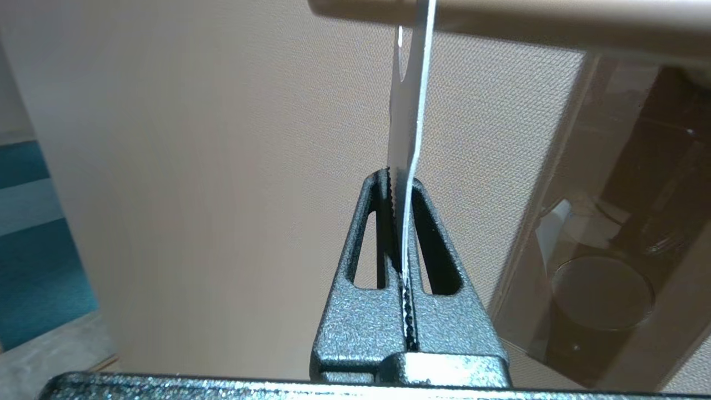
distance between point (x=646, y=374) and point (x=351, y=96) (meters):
0.189
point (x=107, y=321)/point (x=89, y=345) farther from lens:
point (x=89, y=345)
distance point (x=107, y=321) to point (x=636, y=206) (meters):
1.139
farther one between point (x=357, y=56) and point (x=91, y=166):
point (x=91, y=166)
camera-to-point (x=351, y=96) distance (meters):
0.202
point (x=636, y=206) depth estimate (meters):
0.130
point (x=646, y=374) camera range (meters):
0.149
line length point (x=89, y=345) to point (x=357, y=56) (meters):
1.378
